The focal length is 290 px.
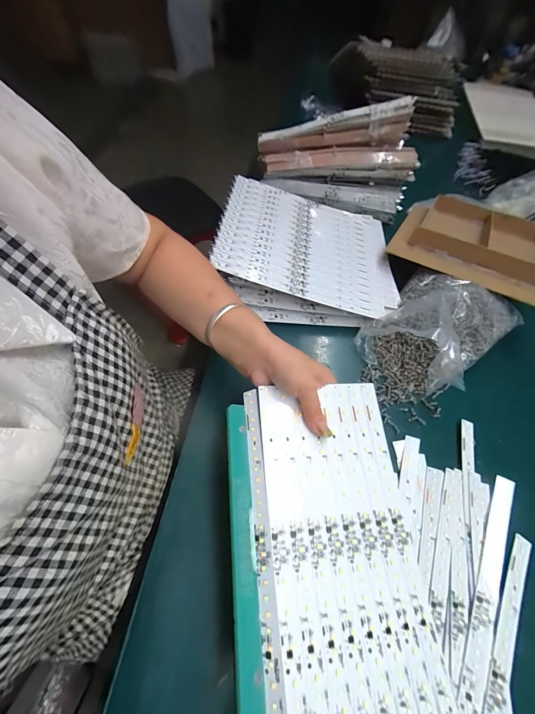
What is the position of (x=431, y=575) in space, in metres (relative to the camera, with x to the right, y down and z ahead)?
(0.173, 0.230, 0.302)

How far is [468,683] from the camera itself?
25.2 cm

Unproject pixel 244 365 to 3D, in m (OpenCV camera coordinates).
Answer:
(-0.026, 0.010, 0.322)

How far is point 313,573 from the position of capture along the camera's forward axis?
9.62 inches

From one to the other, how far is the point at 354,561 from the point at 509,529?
217 millimetres

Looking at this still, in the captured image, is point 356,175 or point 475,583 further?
point 356,175

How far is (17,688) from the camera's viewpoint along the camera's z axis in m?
0.554

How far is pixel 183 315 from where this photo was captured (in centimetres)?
35.7

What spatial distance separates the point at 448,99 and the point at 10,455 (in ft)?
3.896

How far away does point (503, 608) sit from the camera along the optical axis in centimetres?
28.9

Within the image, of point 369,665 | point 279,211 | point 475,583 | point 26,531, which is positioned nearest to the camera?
point 26,531

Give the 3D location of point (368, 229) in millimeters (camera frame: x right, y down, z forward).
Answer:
(204, -257, 576)

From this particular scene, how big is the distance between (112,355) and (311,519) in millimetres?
230

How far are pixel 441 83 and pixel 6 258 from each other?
1.131 metres

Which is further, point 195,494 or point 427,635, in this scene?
point 195,494

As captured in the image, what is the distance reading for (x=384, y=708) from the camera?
212 mm

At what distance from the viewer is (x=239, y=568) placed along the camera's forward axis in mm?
241

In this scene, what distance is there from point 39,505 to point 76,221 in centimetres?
20.9

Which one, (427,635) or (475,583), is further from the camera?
(475,583)

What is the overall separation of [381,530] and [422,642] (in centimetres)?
8.2

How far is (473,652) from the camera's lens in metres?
0.265

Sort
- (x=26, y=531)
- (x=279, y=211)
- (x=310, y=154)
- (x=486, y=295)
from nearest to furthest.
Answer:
(x=26, y=531)
(x=486, y=295)
(x=279, y=211)
(x=310, y=154)

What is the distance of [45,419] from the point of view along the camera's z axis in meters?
0.171
